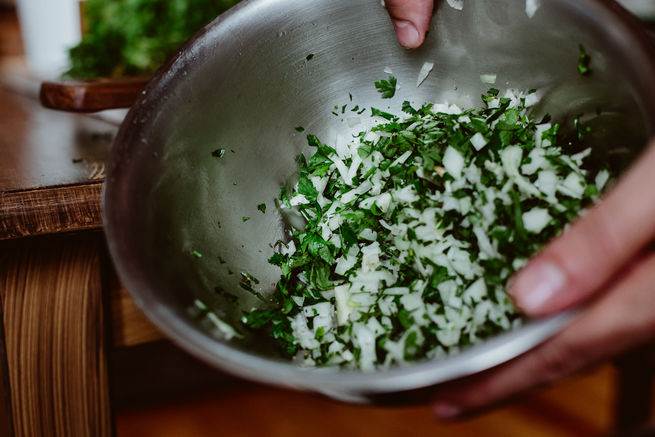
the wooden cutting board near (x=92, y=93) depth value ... 32 cm
